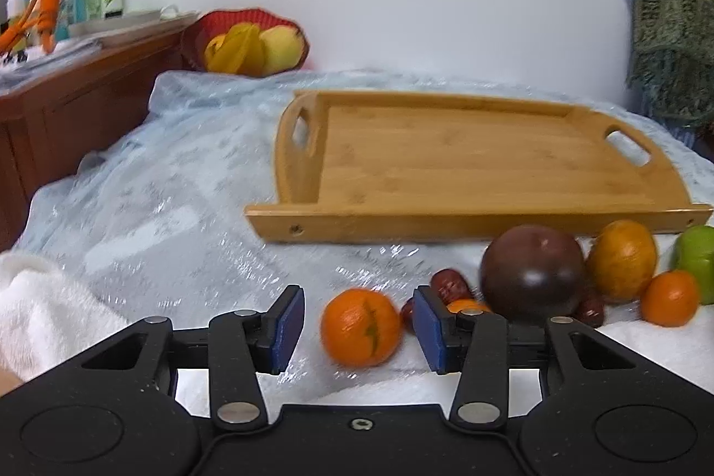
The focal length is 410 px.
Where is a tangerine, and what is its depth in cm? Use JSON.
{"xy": [361, 328], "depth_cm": 18.1}
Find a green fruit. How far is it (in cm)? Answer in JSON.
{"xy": [697, 246], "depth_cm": 20.5}
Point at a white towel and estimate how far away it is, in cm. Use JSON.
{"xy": [26, 315], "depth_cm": 14.5}
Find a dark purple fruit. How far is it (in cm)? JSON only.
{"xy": [532, 271], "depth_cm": 20.2}
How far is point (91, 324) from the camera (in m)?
0.178
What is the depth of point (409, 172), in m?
0.335
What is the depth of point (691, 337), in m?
0.178
